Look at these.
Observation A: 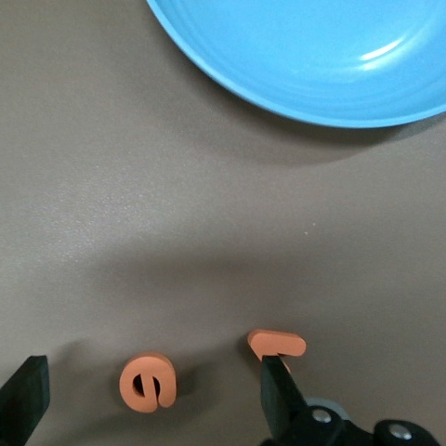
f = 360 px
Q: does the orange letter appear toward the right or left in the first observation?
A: Left
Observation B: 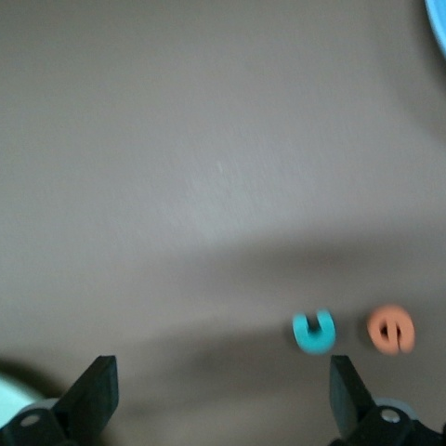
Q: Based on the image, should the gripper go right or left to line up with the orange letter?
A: Right
